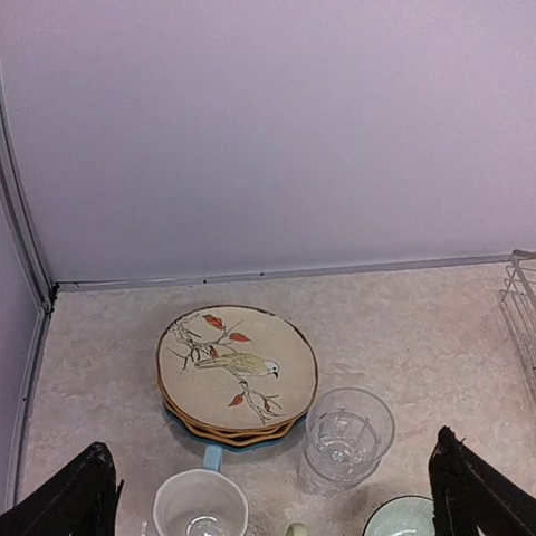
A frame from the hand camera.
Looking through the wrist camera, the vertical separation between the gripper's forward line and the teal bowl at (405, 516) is 0.32 m down.
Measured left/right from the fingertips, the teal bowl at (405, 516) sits 0.15 m right.
